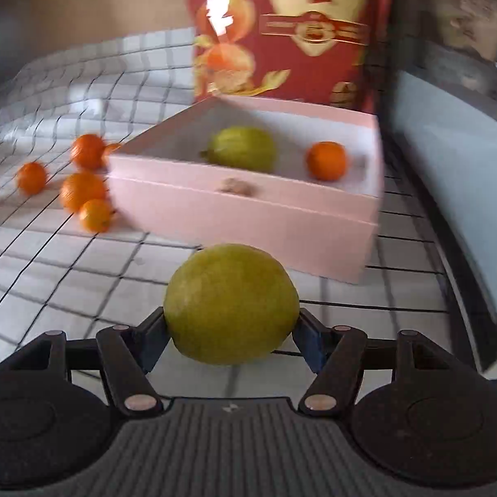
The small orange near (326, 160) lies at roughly 28.7 centimetres from the camera.
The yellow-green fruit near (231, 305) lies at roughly 10.7 centimetres from the camera.
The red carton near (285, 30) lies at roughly 28.4 centimetres from the camera.
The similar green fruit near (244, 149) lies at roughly 26.4 centimetres from the camera.
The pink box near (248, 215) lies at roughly 19.6 centimetres from the camera.
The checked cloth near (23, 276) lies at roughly 21.3 centimetres from the camera.
